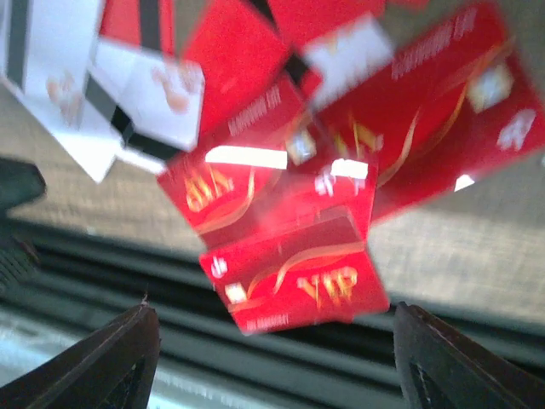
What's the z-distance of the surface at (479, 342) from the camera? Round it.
Looks like 6 inches.

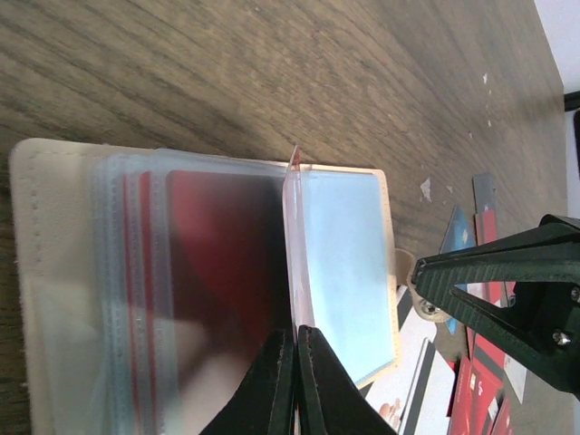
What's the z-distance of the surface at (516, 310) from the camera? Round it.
Looks like 7 inches.

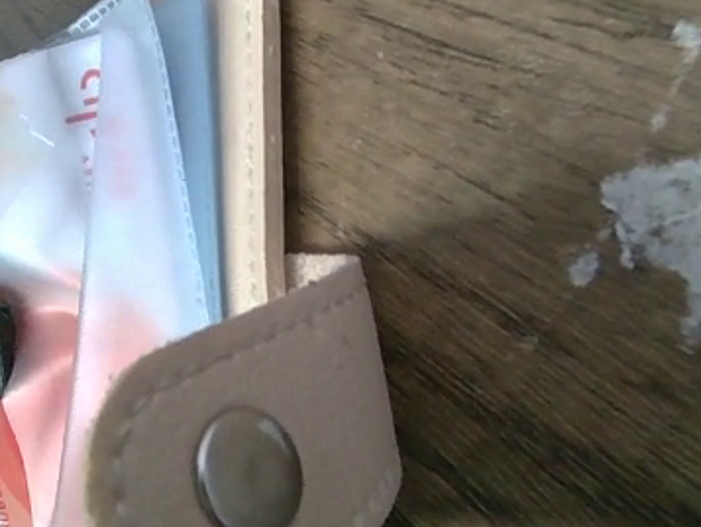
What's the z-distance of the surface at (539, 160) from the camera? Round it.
Looks like 3 inches.

